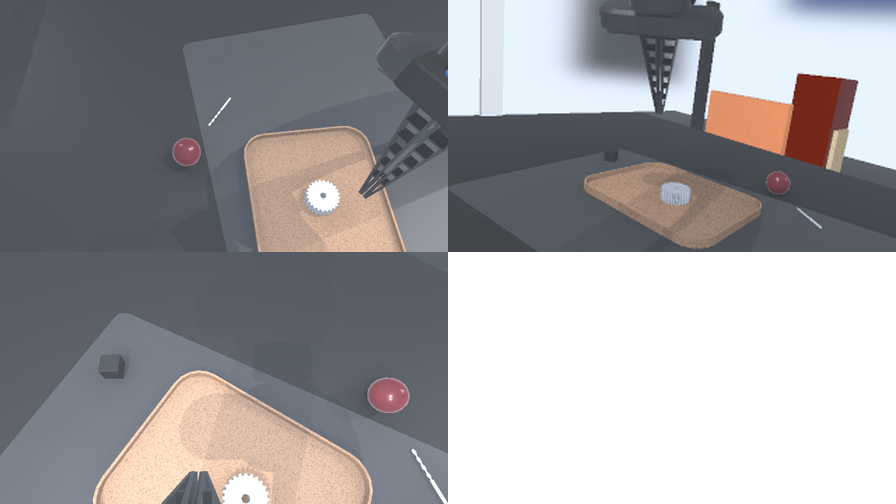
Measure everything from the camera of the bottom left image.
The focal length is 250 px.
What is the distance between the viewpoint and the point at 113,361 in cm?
28.6

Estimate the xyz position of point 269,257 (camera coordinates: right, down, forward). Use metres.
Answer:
(0.071, -0.187, 0.397)

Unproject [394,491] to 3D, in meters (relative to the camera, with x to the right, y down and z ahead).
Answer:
(0.177, 0.118, 0.264)

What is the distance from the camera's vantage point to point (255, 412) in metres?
0.289

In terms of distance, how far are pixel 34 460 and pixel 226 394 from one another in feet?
0.689

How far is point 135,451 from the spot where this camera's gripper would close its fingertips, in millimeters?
147

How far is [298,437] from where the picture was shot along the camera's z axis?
10.98 inches

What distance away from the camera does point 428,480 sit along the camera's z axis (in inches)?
10.64

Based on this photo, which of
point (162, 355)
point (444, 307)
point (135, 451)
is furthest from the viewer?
point (444, 307)

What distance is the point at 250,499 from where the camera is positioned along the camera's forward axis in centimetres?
23.5

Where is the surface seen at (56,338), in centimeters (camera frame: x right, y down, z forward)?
(-21.0, -5.0, 32.0)

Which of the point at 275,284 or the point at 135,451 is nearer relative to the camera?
the point at 135,451

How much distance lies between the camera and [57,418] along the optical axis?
0.278 m

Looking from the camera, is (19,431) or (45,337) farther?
(45,337)

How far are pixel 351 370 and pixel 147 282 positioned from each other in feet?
0.987

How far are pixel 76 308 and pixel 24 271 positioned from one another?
107 mm

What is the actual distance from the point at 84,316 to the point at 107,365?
10.1 centimetres

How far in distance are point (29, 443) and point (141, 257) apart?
28.7 cm

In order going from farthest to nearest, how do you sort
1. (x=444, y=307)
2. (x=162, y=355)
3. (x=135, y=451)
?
(x=444, y=307) → (x=162, y=355) → (x=135, y=451)

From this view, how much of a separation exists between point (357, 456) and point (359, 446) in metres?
0.012

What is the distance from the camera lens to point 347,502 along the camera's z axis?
0.835 feet

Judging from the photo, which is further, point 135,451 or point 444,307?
point 444,307

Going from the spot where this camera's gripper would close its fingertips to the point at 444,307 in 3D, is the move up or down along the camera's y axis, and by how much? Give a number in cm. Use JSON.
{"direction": "up", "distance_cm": 15.9}

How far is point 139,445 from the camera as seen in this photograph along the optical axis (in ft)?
0.878

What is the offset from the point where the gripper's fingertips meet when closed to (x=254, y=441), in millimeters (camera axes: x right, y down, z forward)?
(48, 12, 134)

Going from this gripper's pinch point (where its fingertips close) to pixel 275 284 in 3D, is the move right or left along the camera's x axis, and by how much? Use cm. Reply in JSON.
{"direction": "right", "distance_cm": 9.0}

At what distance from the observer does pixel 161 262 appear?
0.382 m
